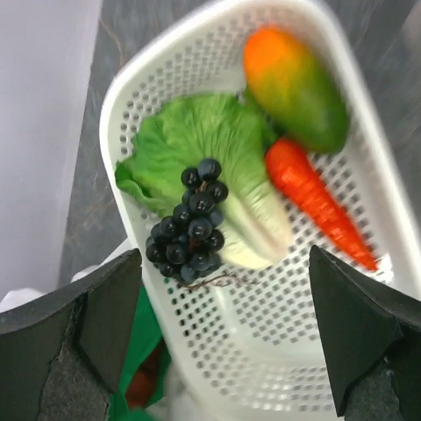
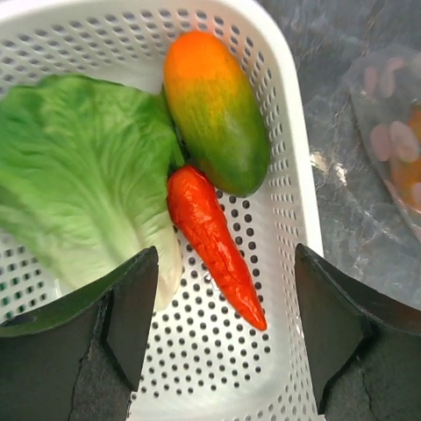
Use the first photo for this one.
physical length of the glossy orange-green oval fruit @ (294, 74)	11 centimetres
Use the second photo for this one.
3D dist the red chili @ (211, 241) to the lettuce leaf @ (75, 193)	10 centimetres
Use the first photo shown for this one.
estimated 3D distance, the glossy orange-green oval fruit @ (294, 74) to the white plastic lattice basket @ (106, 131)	19 centimetres
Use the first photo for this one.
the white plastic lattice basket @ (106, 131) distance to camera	34 centimetres
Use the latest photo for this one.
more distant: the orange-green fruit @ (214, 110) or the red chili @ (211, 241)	the red chili
